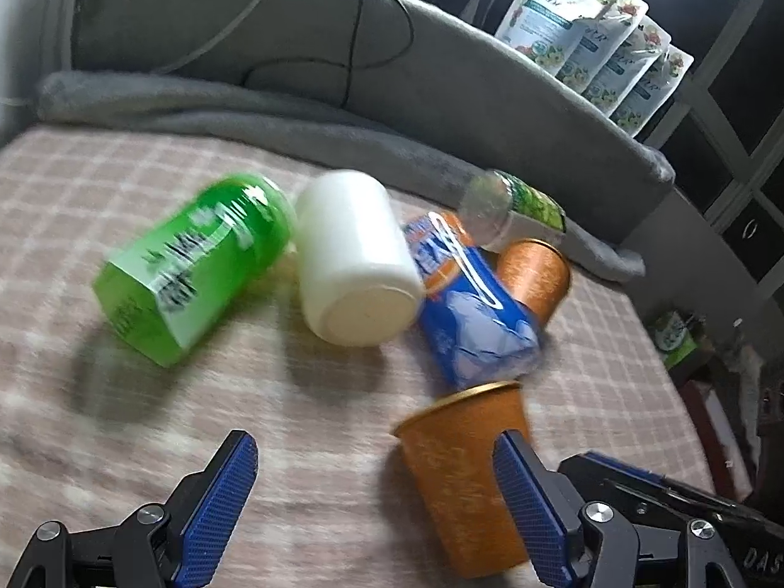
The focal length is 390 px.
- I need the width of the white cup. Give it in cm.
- About 6.7 cm
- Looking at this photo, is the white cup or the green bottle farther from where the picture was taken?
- The white cup
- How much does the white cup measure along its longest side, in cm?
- About 11.5 cm
